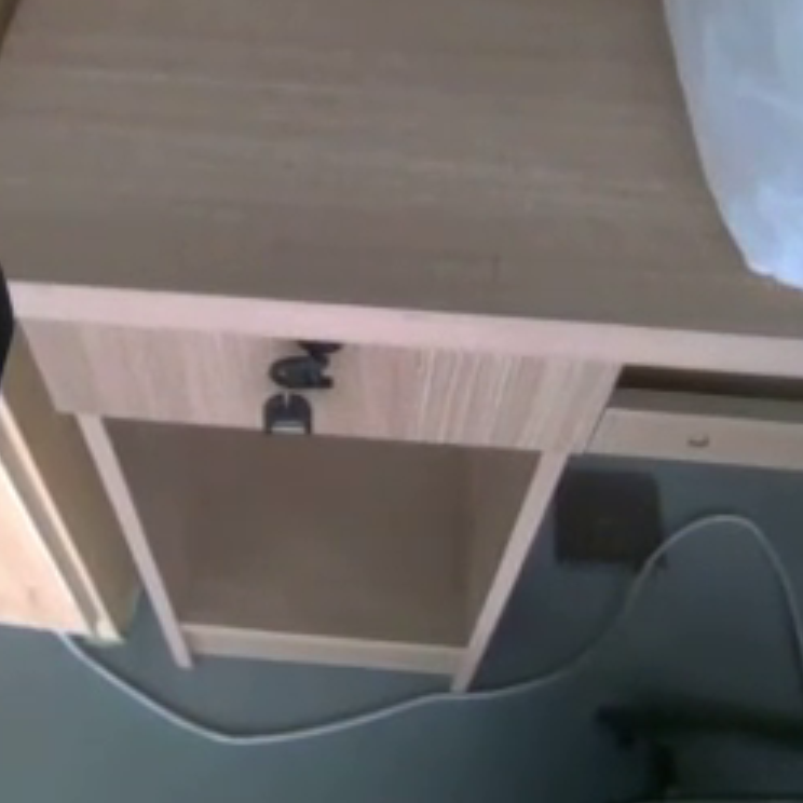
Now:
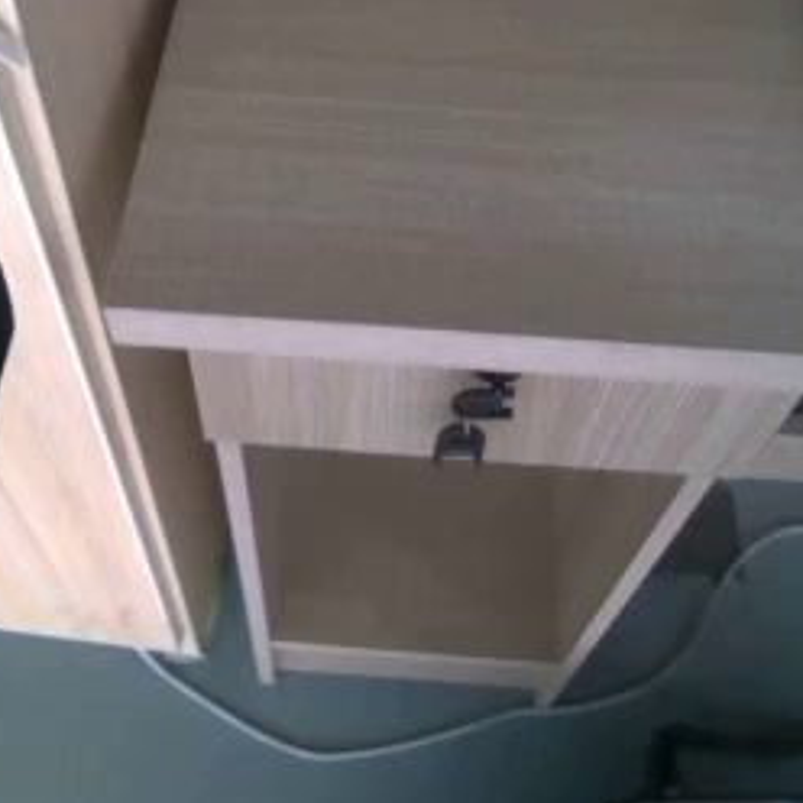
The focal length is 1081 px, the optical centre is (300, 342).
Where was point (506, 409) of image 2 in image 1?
[325, 379]
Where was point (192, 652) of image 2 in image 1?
[110, 635]
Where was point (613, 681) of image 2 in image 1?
[530, 667]
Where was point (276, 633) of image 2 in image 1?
[184, 615]
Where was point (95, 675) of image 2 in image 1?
[15, 658]
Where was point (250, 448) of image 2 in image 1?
[112, 422]
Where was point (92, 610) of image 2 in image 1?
[0, 590]
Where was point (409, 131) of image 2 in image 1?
[240, 105]
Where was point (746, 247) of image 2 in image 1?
[560, 218]
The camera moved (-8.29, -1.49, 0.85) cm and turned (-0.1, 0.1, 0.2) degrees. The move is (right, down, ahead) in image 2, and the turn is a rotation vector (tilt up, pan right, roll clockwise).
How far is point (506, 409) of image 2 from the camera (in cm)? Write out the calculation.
In image 1: (325, 379)
Lens distortion: small
Without the rotation = (325, 379) rotated by (0.1, -0.1, -0.2) degrees = (323, 377)
Disparity in x = 323 − 506 = -183 px
Pixels from centre = 323 − 300 = 23 px
Depth = (focal length × move right − pixels from centre × move ahead) ÷ disparity = (1081 × (-8.29) − 23 × 0.85) ÷ (-183) = (-8961.49 − 19.55) ÷ (-183) = -8981.04 ÷ (-183) = 49.1 cm
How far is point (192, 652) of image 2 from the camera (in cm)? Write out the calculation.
In image 1: (110, 635)
Lens distortion: small
Without the rotation = (110, 635) rotated by (0.1, -0.1, -0.2) degrees = (109, 634)
Disparity in x = 109 − 192 = -83 px
Pixels from centre = 109 − 300 = -191 px
Depth = (focal length × move right − pixels from centre × move ahead) ÷ disparity = (1081 × (-8.29) − (-191) × 0.85) ÷ (-83) = (-8961.49 − (-162.35)) ÷ (-83) = -8799.14 ÷ (-83) = 106.0 cm
